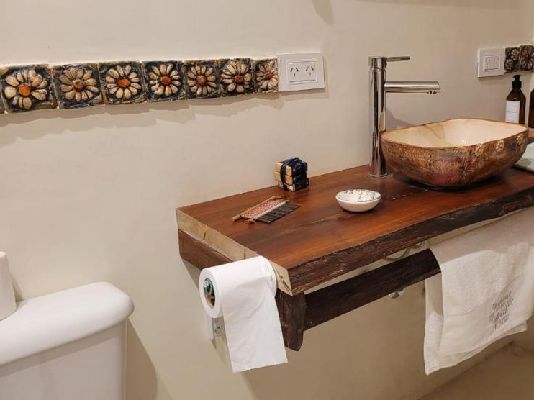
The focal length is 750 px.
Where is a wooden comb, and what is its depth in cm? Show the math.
Pixel: (267, 211)
Edges: (231, 219), (299, 206)
Apparent span = √((299 - 231)² + (219 - 206)²) = 69 px
Actual span ≈ 13.2 cm
Depth = focal length × actual span / apparent span = 750 × 13.2 / 69 = 143.5 cm
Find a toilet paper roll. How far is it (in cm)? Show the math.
Pixel: (245, 311)
Edges: (229, 264), (265, 365)
Apparent span = √((265 - 229)² + (365 - 264)²) = 107 px
Actual span ≈ 17.8 cm
Depth = focal length × actual span / apparent span = 750 × 17.8 / 107 = 124.8 cm
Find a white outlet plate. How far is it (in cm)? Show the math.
Pixel: (301, 71)
Edges: (279, 71), (324, 71)
Apparent span = 324 - 279 = 45 px
Actual span ≈ 9.4 cm
Depth = focal length × actual span / apparent span = 750 × 9.4 / 45 = 156.7 cm
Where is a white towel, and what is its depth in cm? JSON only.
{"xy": [483, 287], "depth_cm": 152.8}
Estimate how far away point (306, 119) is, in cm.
163.6
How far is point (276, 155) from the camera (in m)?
1.605
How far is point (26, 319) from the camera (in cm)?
125.6
